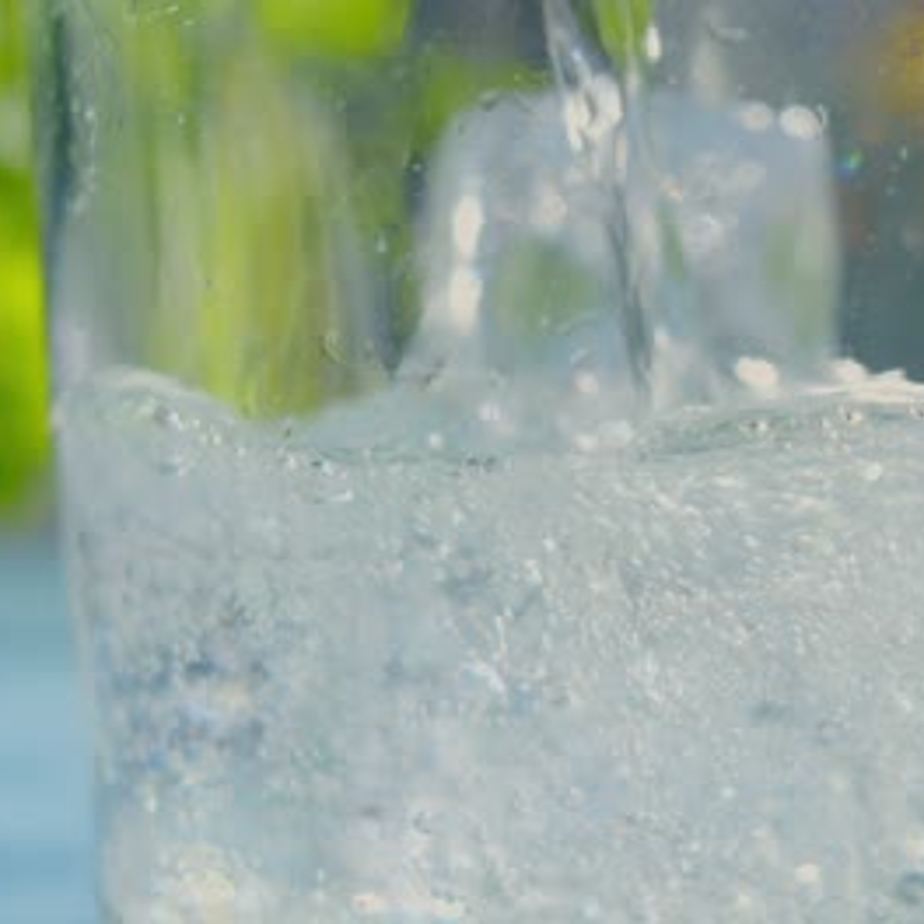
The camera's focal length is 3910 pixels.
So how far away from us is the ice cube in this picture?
25.3 centimetres
